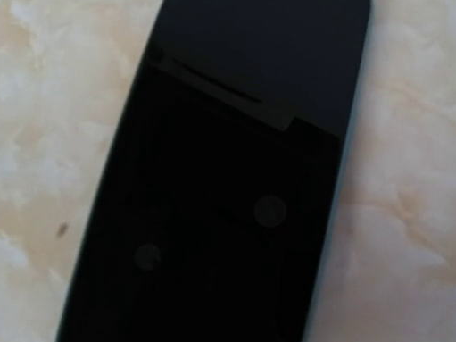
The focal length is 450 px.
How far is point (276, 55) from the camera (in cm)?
14.0
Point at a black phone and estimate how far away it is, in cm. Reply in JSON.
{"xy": [194, 279], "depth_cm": 12.5}
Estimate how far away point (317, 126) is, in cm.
13.3
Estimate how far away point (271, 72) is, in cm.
13.9
